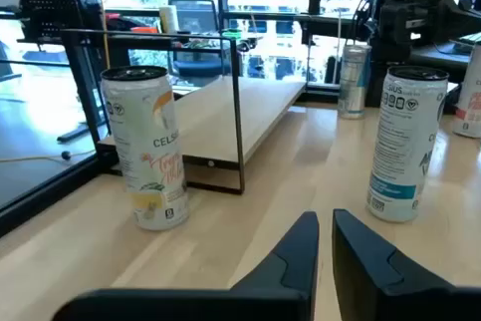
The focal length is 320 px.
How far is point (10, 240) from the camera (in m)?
0.310
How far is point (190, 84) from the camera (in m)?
2.906
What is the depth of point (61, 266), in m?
0.282
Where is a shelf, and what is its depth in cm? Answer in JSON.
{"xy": [235, 110], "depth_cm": 34.1}
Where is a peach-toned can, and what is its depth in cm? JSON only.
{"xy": [150, 150], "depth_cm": 28.3}
